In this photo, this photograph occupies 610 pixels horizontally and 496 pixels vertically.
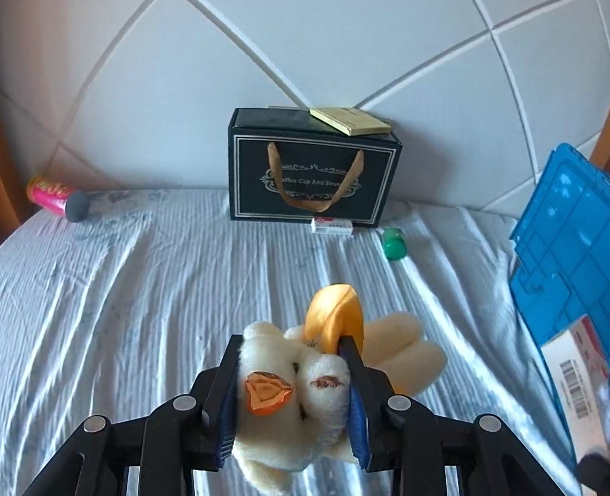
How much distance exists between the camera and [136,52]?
0.423 meters

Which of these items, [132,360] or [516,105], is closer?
[132,360]

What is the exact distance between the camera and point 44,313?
13.85 inches

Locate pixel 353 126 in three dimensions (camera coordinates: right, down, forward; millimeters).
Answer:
(77, -191, 455)

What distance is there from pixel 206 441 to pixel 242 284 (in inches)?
15.54

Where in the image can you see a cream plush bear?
(300,418)

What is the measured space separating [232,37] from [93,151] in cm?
38.7

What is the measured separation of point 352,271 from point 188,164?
1.311 feet

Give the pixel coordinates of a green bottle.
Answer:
(394, 244)

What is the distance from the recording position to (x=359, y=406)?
7.8 cm

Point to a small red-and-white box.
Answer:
(333, 225)

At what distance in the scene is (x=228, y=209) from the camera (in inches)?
22.86

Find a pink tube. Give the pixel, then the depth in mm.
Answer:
(56, 191), 476 mm

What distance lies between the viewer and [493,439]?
56 mm

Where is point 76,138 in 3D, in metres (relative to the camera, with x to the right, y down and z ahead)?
(-0.497, -0.250, 0.511)

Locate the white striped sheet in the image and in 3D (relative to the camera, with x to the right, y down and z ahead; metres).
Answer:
(100,323), at (-0.293, 0.105, 0.362)

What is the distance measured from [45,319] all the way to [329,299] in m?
0.477

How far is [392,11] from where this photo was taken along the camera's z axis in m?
0.414

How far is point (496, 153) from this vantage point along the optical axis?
619mm

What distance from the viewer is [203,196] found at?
1.979 feet

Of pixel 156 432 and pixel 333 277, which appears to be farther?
pixel 333 277

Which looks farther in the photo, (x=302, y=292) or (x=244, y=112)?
(x=244, y=112)

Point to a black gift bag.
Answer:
(313, 168)
